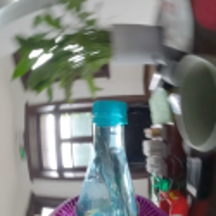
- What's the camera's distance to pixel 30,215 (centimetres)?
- 263 centimetres
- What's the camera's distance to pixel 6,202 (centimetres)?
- 214 centimetres
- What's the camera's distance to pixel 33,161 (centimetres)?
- 322 centimetres
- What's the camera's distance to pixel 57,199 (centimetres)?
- 307 centimetres
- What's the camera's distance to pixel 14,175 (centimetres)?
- 277 centimetres
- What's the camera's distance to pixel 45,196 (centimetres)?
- 308 centimetres
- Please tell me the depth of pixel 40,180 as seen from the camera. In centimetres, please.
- 313 centimetres
